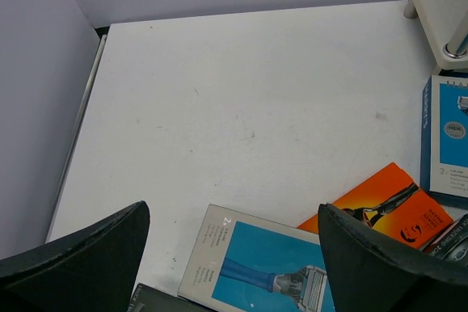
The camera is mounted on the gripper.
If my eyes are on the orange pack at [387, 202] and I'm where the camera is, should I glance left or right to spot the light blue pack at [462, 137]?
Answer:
right
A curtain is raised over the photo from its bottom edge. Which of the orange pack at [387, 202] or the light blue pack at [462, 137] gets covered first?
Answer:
the orange pack
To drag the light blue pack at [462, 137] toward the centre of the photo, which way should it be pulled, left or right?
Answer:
left
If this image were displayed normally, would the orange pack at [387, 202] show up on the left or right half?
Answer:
right
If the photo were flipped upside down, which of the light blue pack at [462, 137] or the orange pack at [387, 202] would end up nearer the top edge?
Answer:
the orange pack
